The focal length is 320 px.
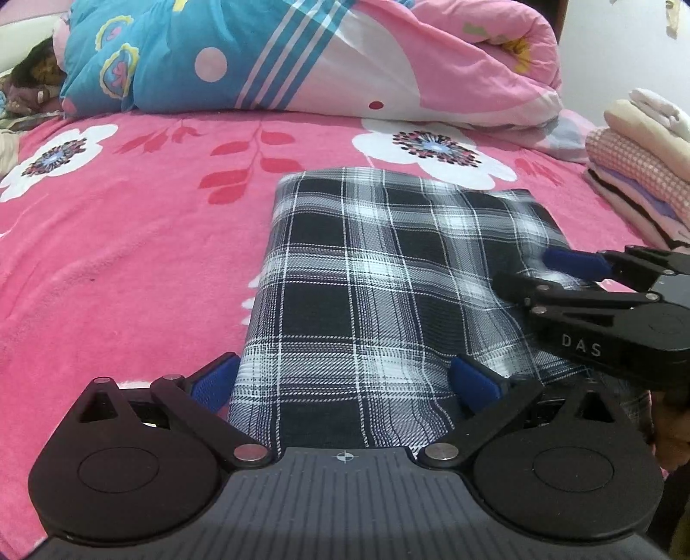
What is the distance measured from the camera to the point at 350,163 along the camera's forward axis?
35.7cm

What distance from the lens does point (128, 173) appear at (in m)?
0.290

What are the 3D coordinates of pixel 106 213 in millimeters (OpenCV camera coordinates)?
(-217, -63, 229)

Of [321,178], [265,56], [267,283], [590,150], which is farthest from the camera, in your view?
[590,150]

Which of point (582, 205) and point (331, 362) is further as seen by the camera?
point (582, 205)

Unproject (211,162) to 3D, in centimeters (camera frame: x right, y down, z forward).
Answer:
(-14.9, -13.4, 31.9)

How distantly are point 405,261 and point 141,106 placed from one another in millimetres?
576

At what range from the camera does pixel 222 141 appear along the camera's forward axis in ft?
1.210

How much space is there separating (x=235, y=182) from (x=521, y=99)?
491 millimetres

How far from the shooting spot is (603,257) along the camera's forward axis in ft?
0.529

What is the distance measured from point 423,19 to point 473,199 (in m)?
0.490

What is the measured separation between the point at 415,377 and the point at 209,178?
273 millimetres

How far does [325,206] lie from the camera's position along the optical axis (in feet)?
0.677

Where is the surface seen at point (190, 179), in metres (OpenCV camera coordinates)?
(-0.156, -0.104, 0.286)

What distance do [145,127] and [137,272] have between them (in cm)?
38.4

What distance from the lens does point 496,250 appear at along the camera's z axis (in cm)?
19.4

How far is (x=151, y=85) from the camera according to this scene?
40.5 centimetres

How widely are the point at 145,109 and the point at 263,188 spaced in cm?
40.0

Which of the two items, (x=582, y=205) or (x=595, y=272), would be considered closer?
(x=595, y=272)

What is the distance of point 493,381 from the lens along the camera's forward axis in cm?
9.4

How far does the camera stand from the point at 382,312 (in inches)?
5.87

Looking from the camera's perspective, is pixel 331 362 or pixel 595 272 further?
pixel 595 272

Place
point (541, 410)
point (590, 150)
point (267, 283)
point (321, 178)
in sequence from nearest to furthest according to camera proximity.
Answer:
point (541, 410), point (267, 283), point (321, 178), point (590, 150)
